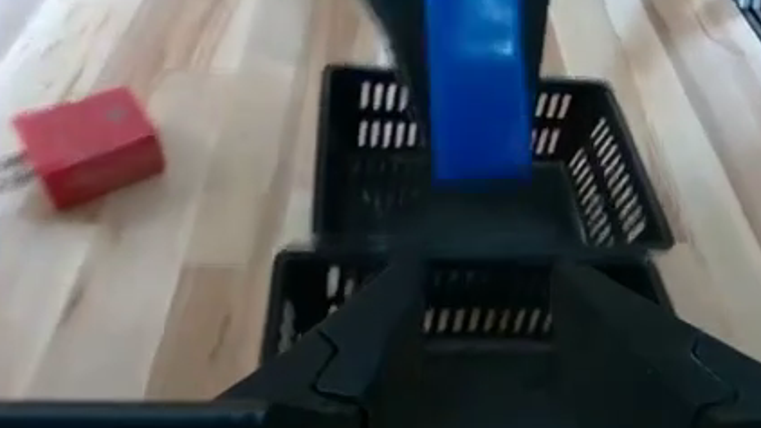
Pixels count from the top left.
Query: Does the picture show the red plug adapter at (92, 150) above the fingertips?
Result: Yes.
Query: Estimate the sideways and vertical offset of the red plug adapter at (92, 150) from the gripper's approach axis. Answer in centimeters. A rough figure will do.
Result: Left: 18 centimeters, down: 2 centimeters.
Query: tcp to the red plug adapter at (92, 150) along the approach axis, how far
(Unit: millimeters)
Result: 174 millimeters.
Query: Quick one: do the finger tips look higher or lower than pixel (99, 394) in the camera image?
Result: Higher.
